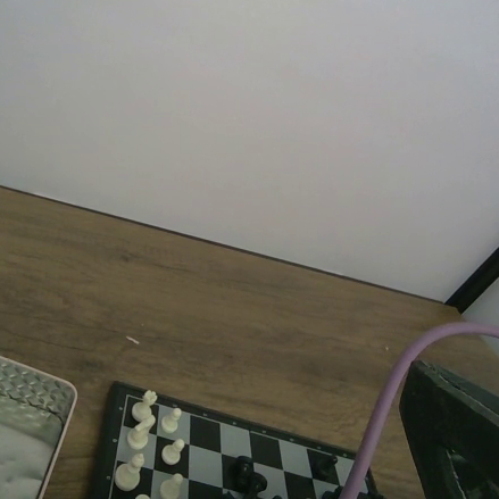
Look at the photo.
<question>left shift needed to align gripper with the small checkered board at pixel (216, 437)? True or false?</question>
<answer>false</answer>
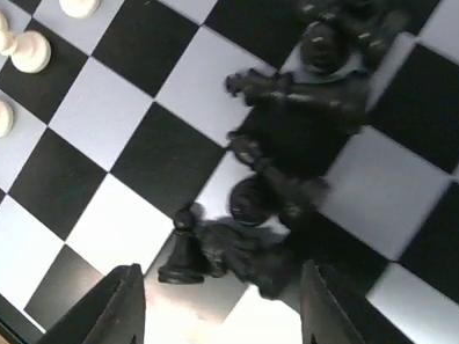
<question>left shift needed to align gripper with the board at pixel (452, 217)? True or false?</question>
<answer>false</answer>
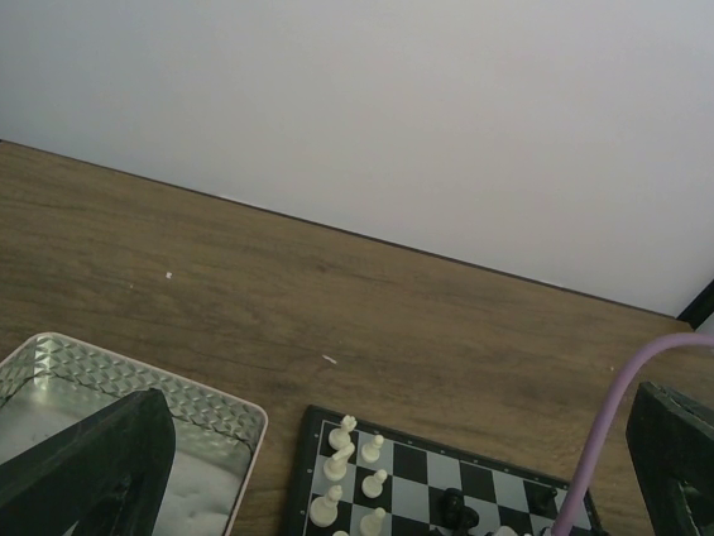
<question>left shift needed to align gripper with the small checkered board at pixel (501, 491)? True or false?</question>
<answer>false</answer>
